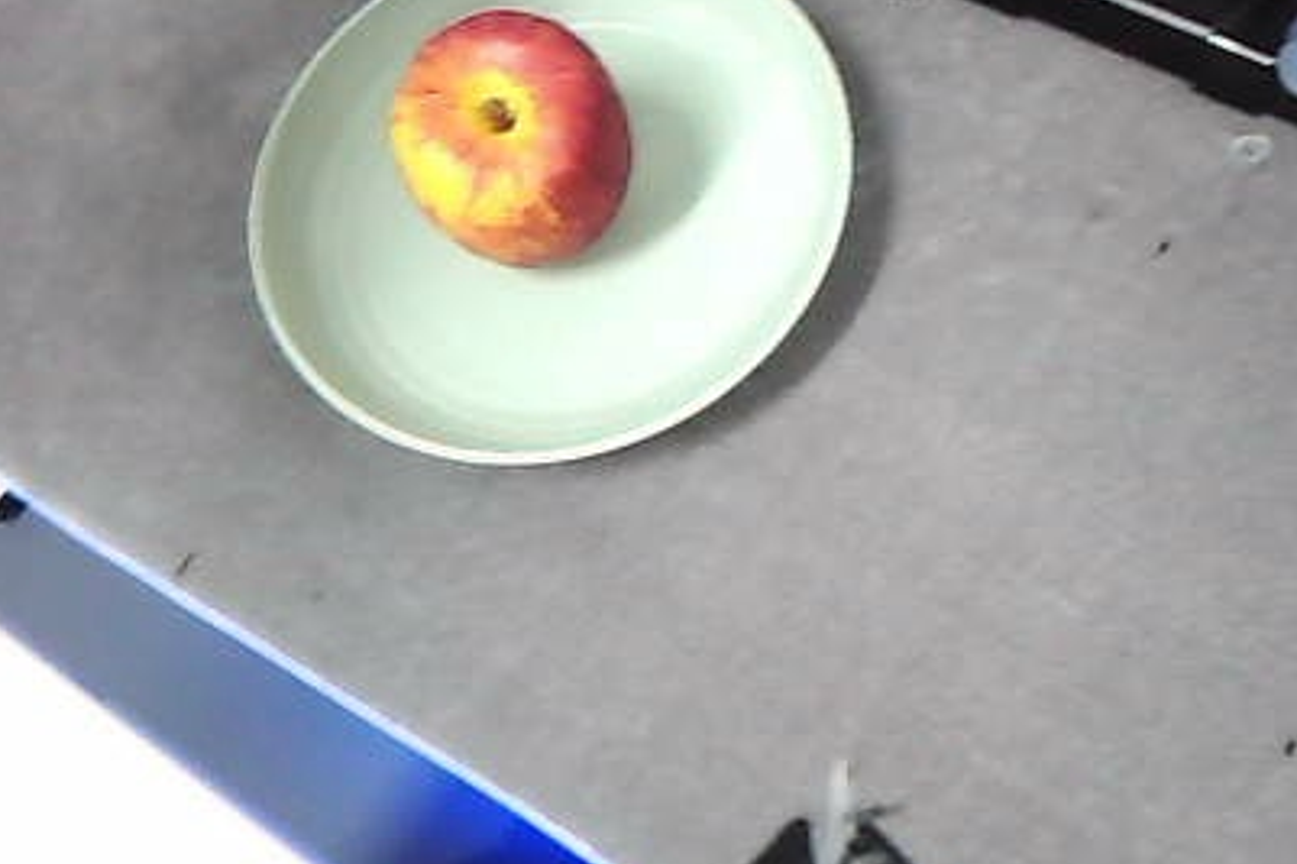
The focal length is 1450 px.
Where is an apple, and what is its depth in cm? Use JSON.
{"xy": [509, 124], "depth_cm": 44.2}
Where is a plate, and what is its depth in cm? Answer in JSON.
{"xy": [460, 354], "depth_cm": 48.1}
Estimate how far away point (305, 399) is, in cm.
48.6
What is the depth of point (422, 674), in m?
0.452
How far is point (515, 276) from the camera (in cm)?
48.9
